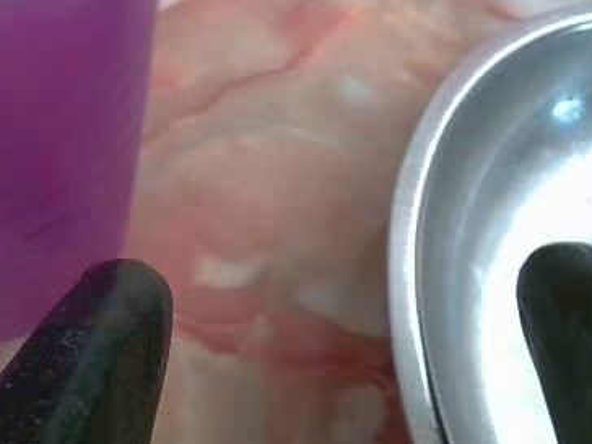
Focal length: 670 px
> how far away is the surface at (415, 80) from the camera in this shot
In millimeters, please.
191 millimeters
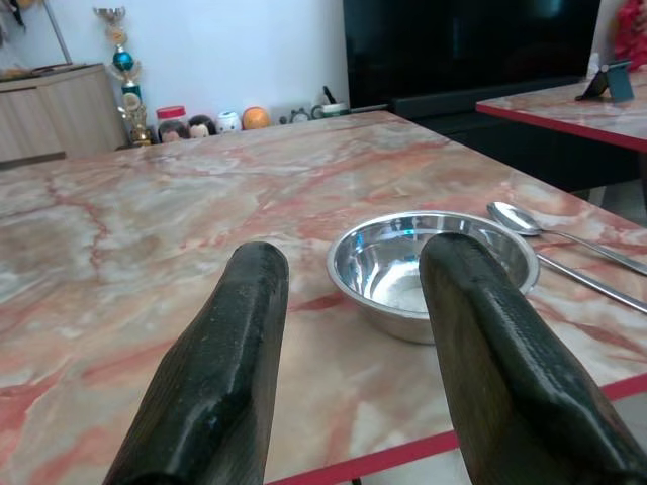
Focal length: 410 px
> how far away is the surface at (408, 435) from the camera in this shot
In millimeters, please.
231 millimeters
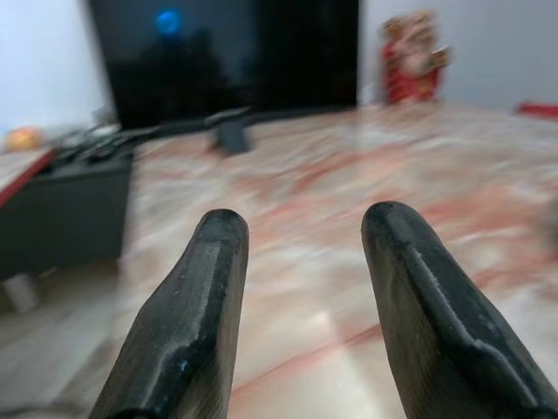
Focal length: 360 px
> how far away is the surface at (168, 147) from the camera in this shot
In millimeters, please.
796 millimeters
